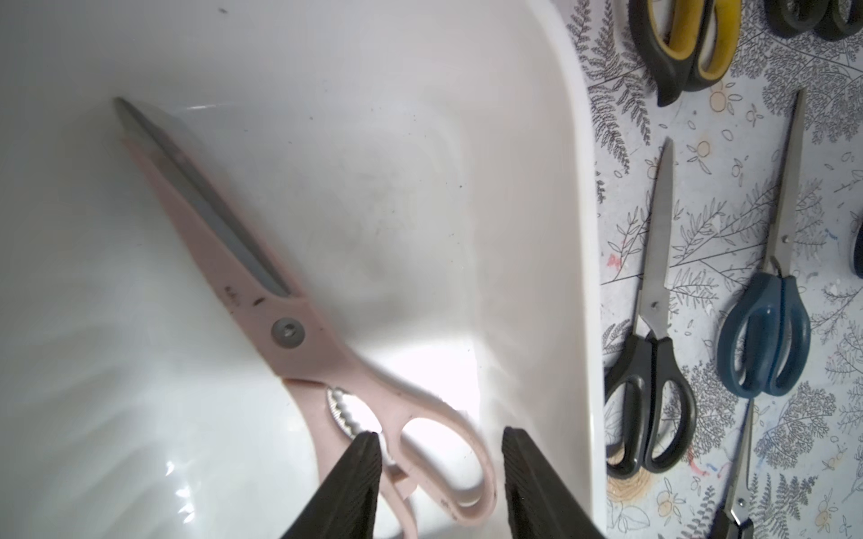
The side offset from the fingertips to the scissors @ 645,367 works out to 4 inches to the right.
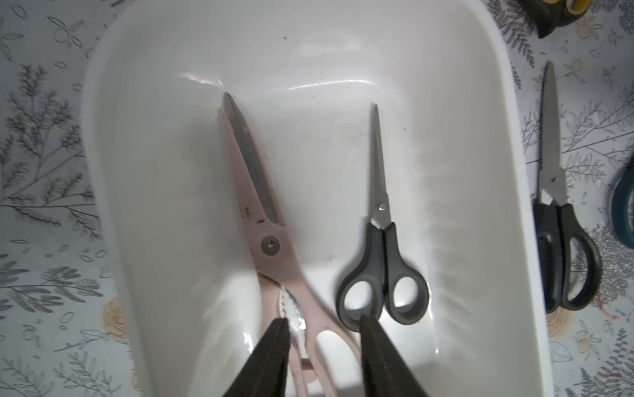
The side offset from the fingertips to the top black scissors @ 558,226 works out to 7 inches to the right.
